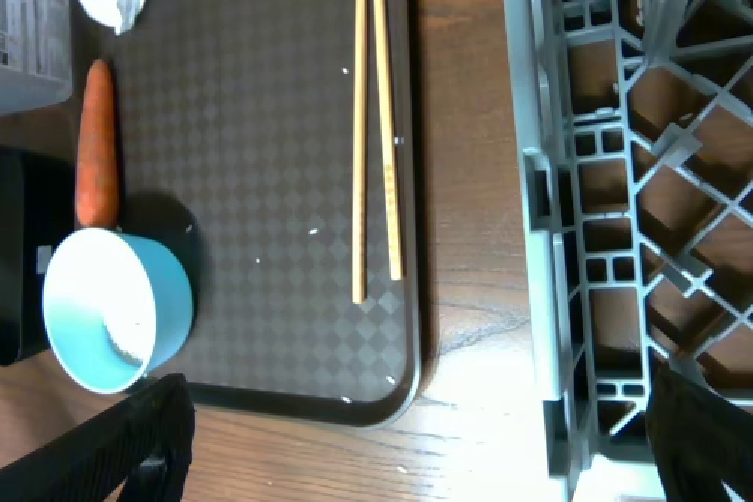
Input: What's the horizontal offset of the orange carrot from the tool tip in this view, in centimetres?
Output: left 26.0
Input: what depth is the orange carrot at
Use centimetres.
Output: 38.1
